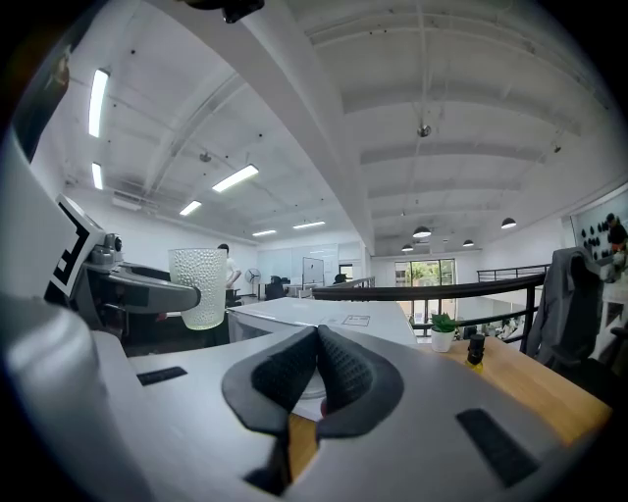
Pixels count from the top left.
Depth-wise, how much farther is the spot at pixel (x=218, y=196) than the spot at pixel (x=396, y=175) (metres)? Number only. 0.87
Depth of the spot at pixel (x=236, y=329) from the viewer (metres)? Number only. 0.35
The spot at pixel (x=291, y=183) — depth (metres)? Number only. 4.20
